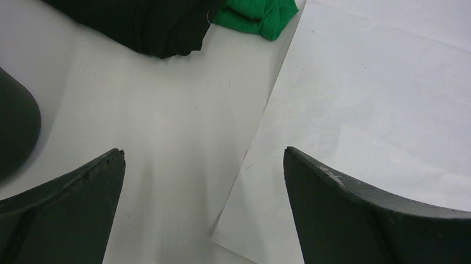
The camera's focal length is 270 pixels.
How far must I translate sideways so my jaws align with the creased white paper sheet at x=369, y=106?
Right: 13.8 centimetres.
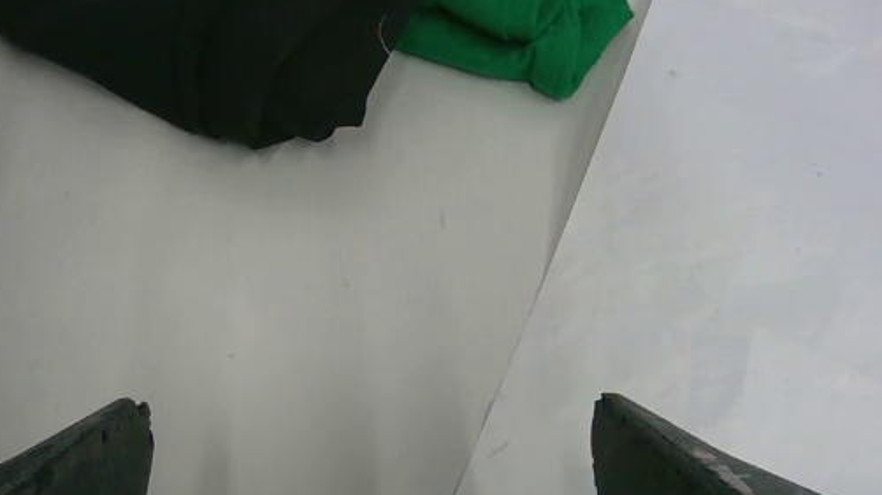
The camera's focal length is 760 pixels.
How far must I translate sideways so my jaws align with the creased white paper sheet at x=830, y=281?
Right: 13.8 centimetres.
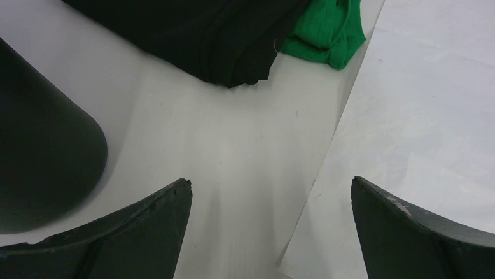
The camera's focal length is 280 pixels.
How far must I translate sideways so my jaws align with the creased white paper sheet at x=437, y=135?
Right: 13.8 centimetres.
